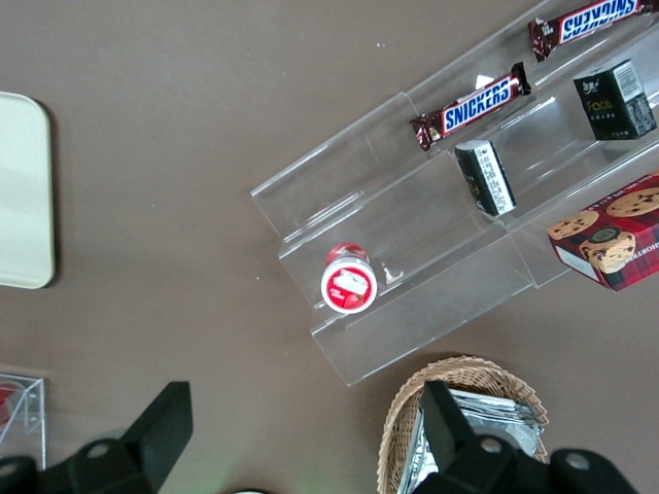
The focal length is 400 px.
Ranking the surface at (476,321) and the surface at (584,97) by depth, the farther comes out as the surface at (476,321).
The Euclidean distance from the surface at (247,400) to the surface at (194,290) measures 7.7 inches.
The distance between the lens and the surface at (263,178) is 21.0 inches.
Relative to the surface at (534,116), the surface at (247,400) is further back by 4.7 inches.
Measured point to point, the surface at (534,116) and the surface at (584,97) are 3.9 inches apart.
